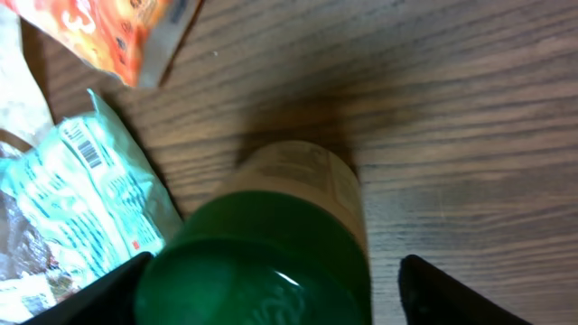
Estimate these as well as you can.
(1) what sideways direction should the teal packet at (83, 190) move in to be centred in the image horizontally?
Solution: right
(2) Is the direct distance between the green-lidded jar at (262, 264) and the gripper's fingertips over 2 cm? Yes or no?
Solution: yes
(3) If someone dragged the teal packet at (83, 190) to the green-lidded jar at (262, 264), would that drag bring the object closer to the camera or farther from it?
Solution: closer
